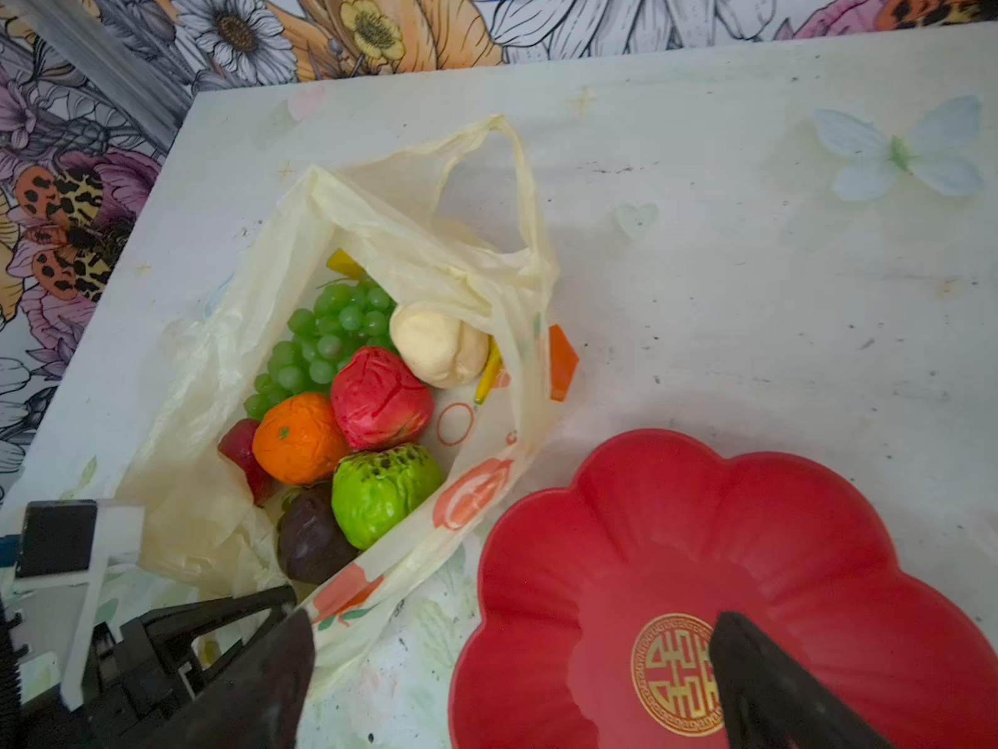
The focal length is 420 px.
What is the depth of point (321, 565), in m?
0.282
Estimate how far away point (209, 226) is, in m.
0.475
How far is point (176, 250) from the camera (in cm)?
47.8
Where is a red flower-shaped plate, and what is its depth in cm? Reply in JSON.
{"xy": [677, 537], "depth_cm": 27.1}
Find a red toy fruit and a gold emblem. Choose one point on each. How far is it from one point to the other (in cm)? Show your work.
Red toy fruit: pixel (382, 399), depth ≈ 29.0 cm
Gold emblem: pixel (672, 666), depth ≈ 25.5 cm
Gap across the image ≈ 24.1 cm
Depth gap = 29.0 - 25.5 = 3.5 cm
Straight-line distance = √(gap across the image² + depth gap²) = √(24.1² + 3.5²) = 24.4 cm
